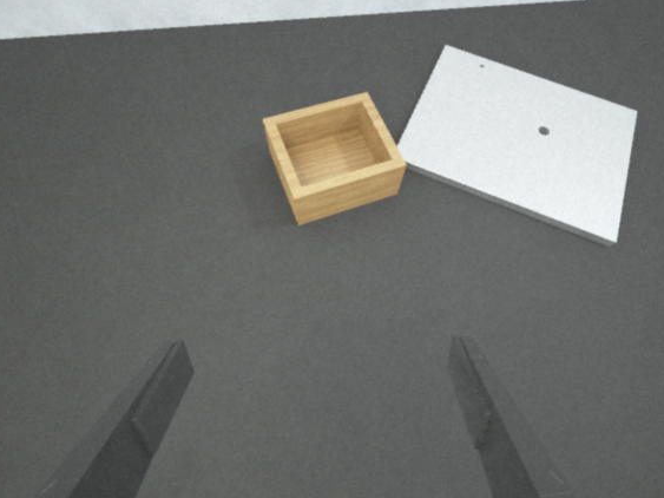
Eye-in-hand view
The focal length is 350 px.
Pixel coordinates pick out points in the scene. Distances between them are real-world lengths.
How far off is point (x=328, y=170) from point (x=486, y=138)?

Approx. 16 centimeters

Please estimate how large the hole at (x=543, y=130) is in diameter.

Approx. 1 centimeter

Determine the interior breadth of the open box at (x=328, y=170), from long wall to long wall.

Approx. 6 centimeters

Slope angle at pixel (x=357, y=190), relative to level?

Approx. 90°

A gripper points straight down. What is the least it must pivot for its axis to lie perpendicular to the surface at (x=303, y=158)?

Approx. 0°

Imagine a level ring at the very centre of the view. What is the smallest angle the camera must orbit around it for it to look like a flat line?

Approx. 66°

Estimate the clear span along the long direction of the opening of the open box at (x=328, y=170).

Approx. 8 centimeters

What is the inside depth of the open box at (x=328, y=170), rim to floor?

Approx. 3 centimeters

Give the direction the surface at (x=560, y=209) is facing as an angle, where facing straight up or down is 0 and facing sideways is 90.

Approx. 0°

